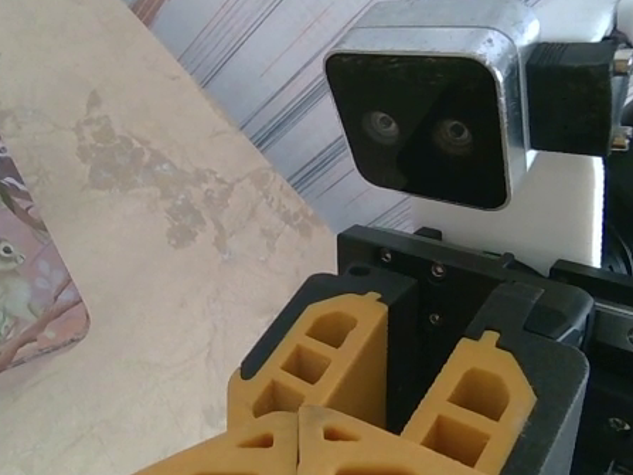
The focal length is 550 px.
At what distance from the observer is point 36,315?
273mm

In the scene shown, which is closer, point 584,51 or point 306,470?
point 306,470

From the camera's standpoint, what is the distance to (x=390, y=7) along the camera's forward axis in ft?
0.425

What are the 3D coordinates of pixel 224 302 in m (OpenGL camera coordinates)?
(-0.083, -0.059, -0.496)

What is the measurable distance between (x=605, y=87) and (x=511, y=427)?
67 millimetres

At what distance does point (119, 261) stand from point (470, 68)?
38.0 cm

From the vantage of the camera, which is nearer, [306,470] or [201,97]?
[306,470]

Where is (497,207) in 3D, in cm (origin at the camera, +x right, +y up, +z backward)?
(4.3, 0.7, -13.3)

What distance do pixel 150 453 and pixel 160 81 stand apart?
0.392 metres

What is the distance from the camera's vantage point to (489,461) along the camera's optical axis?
98mm

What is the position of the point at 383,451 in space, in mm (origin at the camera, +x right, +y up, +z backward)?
(9, -29, -75)

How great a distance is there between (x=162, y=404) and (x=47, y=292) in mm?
150

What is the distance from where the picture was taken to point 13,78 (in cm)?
44.9

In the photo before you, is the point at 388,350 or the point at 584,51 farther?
the point at 388,350

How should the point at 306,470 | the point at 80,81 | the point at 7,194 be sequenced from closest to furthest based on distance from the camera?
the point at 306,470
the point at 7,194
the point at 80,81

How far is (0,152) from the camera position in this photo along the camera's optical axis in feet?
0.999

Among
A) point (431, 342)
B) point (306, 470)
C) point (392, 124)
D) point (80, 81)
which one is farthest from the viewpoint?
point (80, 81)

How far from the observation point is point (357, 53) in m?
0.121

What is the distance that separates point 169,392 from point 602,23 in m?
0.373

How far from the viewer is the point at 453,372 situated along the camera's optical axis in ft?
0.379

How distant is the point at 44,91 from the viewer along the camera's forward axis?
1.531 ft

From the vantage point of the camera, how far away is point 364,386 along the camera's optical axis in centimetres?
13.5

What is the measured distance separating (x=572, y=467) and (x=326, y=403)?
73 mm
